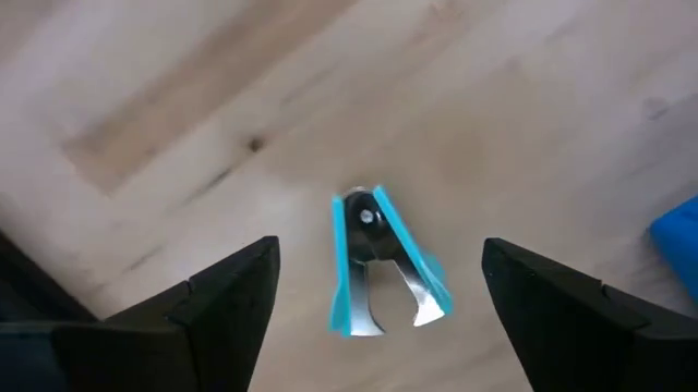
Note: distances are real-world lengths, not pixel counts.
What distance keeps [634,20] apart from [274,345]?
7.39 inches

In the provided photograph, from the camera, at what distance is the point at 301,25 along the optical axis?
0.386ft

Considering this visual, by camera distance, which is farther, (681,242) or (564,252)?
(564,252)

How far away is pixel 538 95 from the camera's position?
12.2cm

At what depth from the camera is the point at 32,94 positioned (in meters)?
0.130

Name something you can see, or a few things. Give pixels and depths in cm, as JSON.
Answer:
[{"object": "blue stapler remover", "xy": [372, 237], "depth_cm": 13.3}]

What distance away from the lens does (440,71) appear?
0.395 ft

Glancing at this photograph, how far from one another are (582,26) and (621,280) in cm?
10.2

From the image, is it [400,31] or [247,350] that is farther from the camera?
[400,31]

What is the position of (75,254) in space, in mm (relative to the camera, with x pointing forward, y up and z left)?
(154, -24, 122)

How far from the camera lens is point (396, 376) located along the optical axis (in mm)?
169

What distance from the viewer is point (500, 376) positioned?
166mm

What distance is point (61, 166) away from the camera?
0.140 metres

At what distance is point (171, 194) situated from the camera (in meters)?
0.142

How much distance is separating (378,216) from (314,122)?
0.042 m

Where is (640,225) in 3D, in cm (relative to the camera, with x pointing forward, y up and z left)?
(13.6, -1.0, -11.3)

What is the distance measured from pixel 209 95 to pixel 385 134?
6.5 centimetres

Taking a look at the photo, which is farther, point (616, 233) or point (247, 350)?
point (616, 233)
